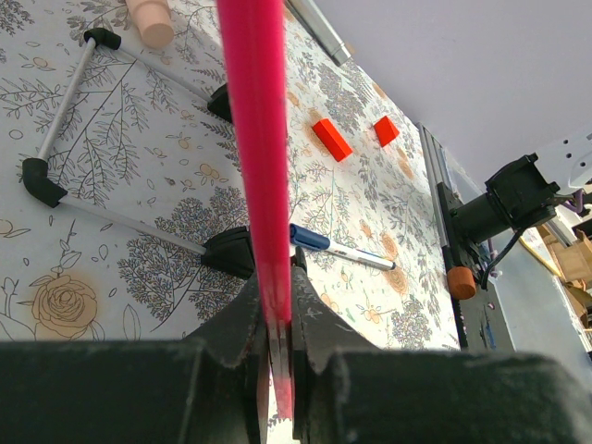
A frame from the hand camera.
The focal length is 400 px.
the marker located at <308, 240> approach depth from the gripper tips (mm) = 111
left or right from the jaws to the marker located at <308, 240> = right
